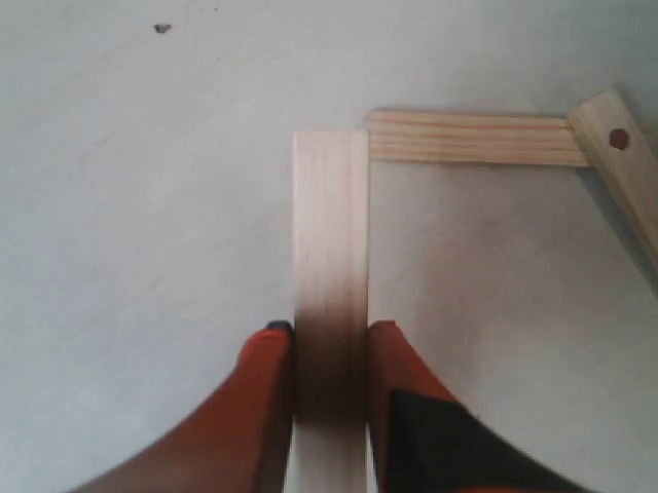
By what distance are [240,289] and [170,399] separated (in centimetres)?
4.4

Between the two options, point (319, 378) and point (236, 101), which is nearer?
point (319, 378)

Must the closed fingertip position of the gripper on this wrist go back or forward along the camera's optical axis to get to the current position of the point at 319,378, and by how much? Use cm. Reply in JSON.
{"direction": "back", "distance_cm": 3.1}

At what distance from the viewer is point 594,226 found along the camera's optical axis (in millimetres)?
190

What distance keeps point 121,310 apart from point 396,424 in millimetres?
131

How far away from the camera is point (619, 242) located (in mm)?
190

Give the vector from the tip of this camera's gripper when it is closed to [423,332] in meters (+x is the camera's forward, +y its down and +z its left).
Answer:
(0.062, 0.007, -0.033)

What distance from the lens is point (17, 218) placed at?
182 mm

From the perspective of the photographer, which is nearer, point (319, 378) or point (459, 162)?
point (319, 378)

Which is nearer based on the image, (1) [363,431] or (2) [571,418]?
(1) [363,431]

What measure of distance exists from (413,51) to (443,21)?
0.059 feet

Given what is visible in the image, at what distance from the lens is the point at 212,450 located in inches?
2.57

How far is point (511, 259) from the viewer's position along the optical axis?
0.614 feet

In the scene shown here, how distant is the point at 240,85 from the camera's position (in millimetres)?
193

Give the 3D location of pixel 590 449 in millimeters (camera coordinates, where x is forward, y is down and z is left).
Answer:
(178, 79, -92)

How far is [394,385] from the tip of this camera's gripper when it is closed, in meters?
0.036

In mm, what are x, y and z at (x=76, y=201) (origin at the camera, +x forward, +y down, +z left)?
(184, -8, 90)

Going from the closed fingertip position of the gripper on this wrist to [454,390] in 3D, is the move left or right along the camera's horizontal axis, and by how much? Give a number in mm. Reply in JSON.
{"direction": "right", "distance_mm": 43}

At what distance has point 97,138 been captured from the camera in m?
0.187

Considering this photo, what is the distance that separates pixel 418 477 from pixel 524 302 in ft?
0.449

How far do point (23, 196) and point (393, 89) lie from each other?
141 millimetres

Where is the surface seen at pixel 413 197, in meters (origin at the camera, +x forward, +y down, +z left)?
(0.189, -0.010, -0.032)

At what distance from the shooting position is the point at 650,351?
0.183 metres

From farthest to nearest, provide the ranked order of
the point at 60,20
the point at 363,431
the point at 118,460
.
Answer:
the point at 60,20 → the point at 118,460 → the point at 363,431

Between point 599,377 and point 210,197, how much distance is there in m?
0.154

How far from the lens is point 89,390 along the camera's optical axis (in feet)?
0.571

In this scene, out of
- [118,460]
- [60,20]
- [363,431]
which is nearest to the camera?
[363,431]
